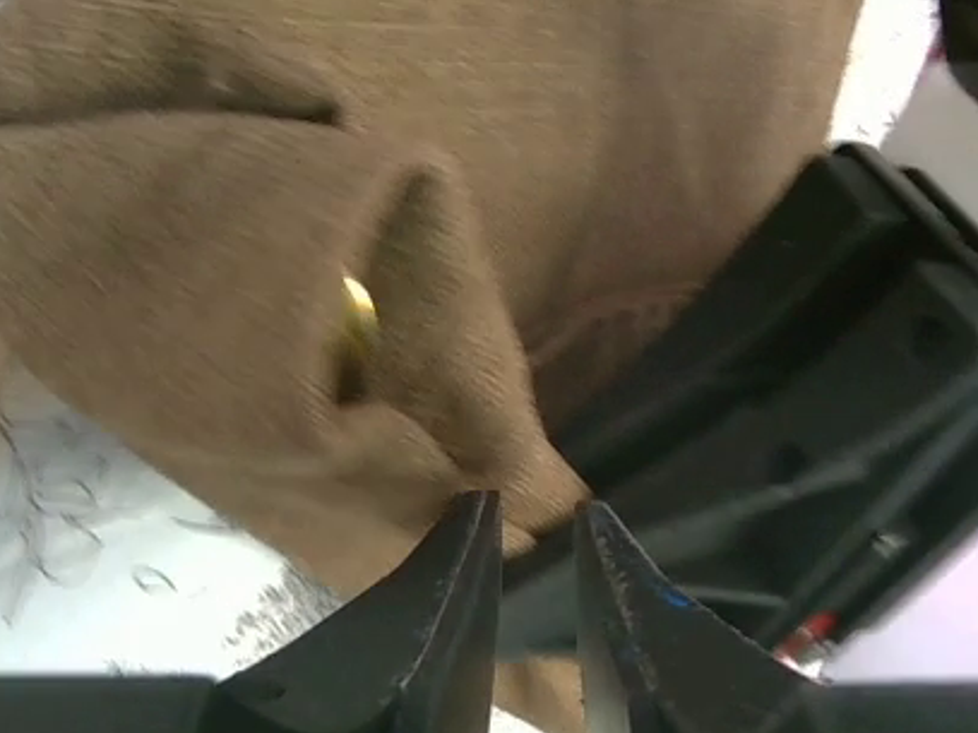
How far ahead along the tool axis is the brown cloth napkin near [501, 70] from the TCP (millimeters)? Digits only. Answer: 72
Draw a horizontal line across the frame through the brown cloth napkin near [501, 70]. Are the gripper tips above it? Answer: no
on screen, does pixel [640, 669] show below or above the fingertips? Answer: below
